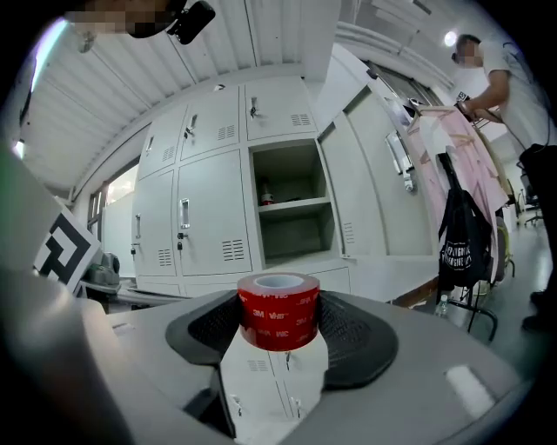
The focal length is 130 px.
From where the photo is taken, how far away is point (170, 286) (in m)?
0.376

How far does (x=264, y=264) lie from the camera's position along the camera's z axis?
0.386 metres

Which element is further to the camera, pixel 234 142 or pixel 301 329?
pixel 234 142

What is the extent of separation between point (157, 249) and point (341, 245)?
650 mm

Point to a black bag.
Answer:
(466,247)

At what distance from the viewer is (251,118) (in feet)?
1.423

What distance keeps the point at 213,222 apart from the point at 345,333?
16.52 inches

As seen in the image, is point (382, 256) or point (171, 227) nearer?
point (382, 256)

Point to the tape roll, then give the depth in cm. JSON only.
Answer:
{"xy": [279, 310], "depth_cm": 8.4}

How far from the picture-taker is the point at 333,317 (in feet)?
0.254

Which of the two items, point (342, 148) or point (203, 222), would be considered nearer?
point (342, 148)

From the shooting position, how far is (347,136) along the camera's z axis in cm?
29.5

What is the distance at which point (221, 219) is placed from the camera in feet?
1.293

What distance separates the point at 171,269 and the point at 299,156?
2.207 feet

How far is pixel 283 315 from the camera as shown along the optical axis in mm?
83

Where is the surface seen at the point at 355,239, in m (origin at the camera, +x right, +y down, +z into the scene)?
(0.208, 0.042, 0.324)

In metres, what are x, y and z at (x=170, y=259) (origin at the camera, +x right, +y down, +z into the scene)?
(-0.389, 0.128, 0.387)

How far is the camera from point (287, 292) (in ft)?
0.294

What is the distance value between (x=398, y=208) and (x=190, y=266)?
0.591 meters
